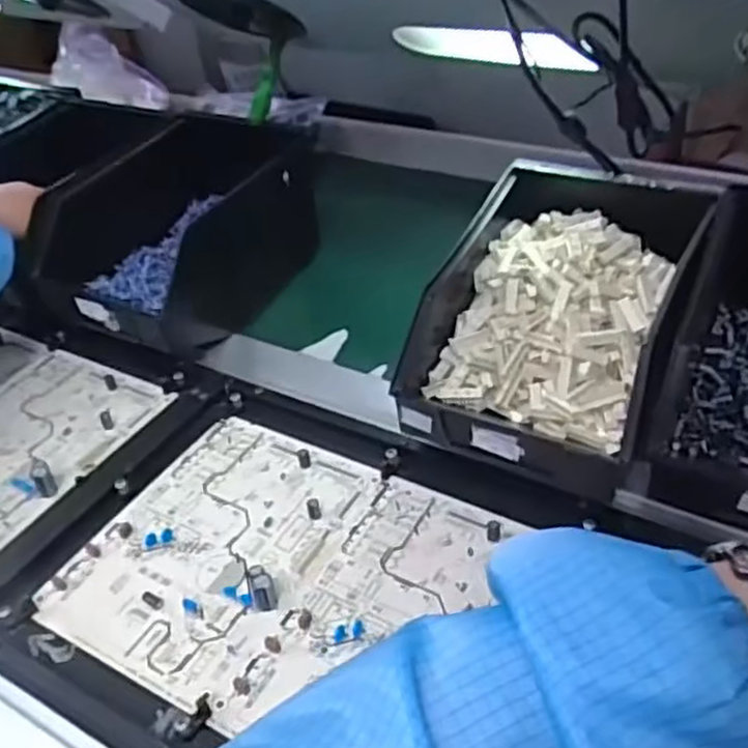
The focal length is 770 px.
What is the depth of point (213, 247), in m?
0.616
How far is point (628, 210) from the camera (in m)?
0.469
